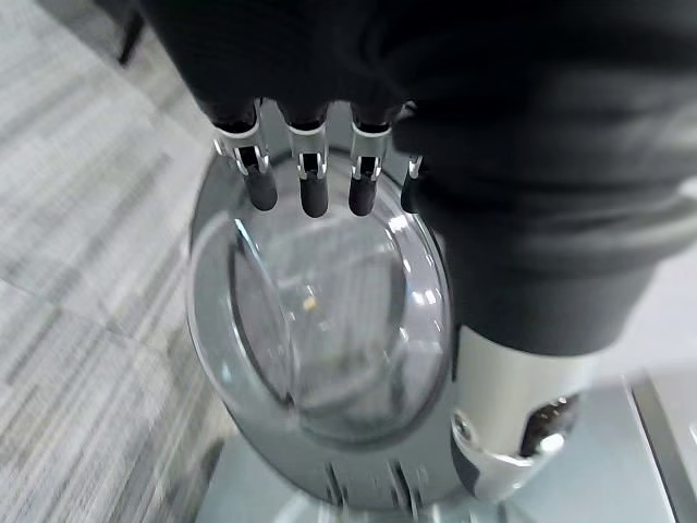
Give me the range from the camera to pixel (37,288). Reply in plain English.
Measured from the camera, pixel (37,288) is 542 mm away.
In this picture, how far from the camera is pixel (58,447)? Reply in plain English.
The z-distance from the camera to pixel (58,447) is 496 mm.
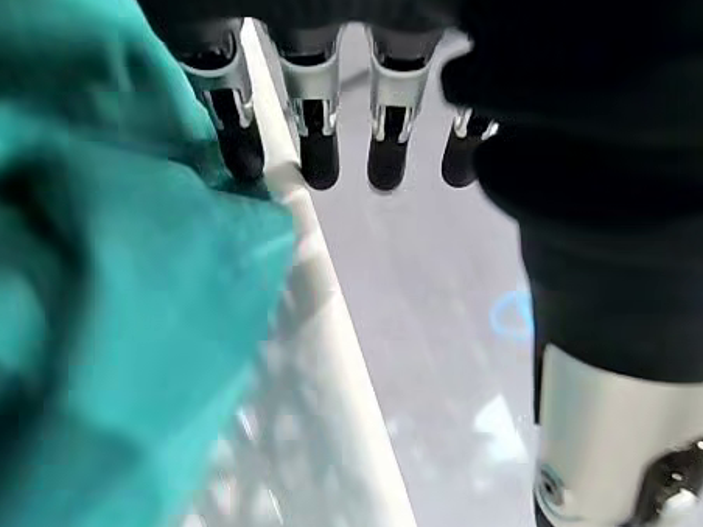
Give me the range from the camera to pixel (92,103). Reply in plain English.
Measured from the camera, pixel (92,103) is 141 mm away.
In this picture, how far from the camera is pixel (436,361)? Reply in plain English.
The z-distance from the camera to pixel (436,361) is 434 mm.
